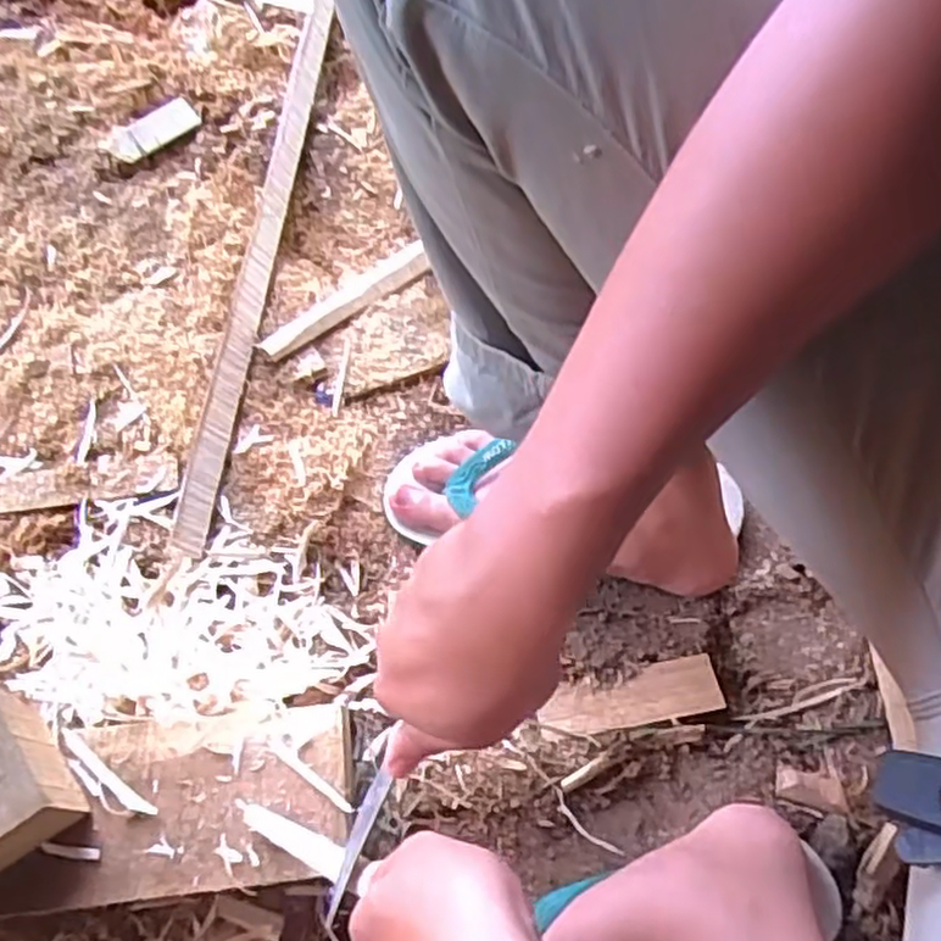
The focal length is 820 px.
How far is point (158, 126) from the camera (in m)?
0.69
